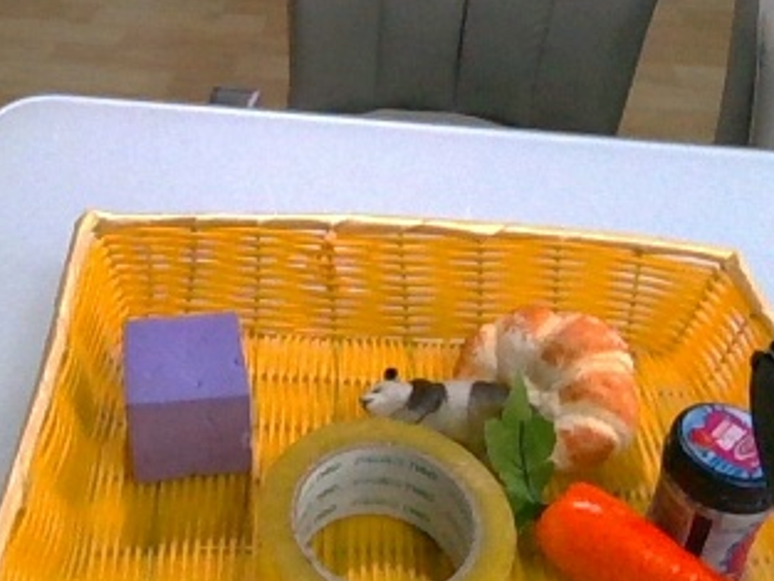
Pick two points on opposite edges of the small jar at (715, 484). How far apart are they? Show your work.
Actual size: about 6.4 cm
Edge pixels: (699, 554), (733, 407)
Size in the image = sqrt((733 - 699)^2 + (554 - 407)^2) = 151 px
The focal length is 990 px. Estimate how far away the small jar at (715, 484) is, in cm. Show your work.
Depth = focal length * actual size / size in the image = 990 * 6.4 / 151 = 42.0 cm
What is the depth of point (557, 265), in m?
0.577
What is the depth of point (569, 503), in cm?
44.5
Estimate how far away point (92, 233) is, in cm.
55.8
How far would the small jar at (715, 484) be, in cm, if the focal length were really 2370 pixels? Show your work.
Depth = focal length * actual size / size in the image = 2370 * 6.4 / 151 = 100.5 cm
